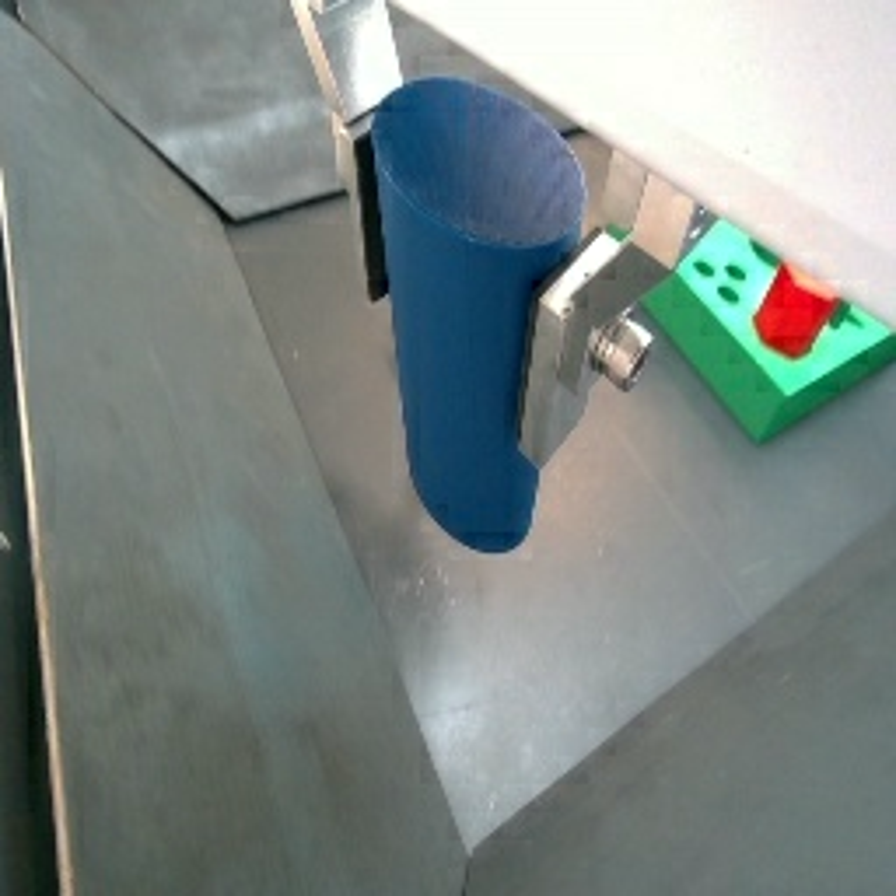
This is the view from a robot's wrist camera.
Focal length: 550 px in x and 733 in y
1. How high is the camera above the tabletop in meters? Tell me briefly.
The camera is at 0.354m.
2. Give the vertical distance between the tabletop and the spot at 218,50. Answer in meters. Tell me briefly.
Its height is 0.096m.
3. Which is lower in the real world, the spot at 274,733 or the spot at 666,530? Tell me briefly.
It's the spot at 666,530.
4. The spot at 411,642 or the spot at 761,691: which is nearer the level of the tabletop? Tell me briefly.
It's the spot at 411,642.
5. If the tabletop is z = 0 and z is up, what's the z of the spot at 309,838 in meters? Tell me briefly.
It's 0.083m up.
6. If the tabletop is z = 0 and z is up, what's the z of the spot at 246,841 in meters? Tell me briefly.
Its height is 0.105m.
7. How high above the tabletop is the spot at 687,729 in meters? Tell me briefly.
It's 0.032m up.
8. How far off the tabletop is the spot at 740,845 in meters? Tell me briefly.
Its height is 0.083m.
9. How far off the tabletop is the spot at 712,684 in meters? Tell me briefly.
Its height is 0.020m.
